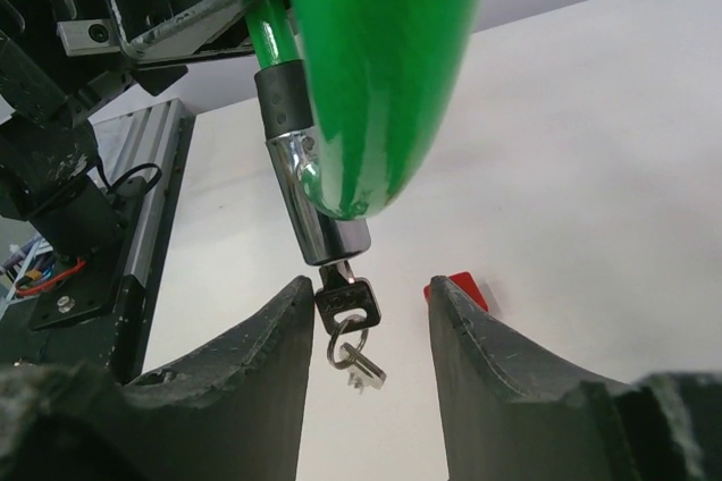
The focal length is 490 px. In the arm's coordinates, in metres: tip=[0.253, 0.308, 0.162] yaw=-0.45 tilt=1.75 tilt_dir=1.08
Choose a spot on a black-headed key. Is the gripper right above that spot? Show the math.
Black-headed key: at (347, 303)
Where the gripper would land: (369, 280)
Gap right in the picture: about -0.006 m
Gap up in the picture: about -0.008 m
Picture right, in the arm's axes = (cos(yaw), sin(yaw)) = (cos(-0.45), sin(-0.45)) = (0.900, -0.435)
Picture up, in the arm's axes = (-sin(yaw), cos(yaw)) = (0.435, 0.900)
Move = gap right * picture right + gap up * picture up = -0.006 * (0.900, -0.435) + (-0.008) * (0.435, 0.900) = (-0.009, -0.005) m
Goal = tip + move = (0.253, 0.308) + (-0.009, -0.005) = (0.244, 0.303) m
Length of the move = sqrt((-0.009)^2 + (-0.005)^2) = 0.010 m
Lined up (within 0.02 m)? 0.010 < 0.02, so yes
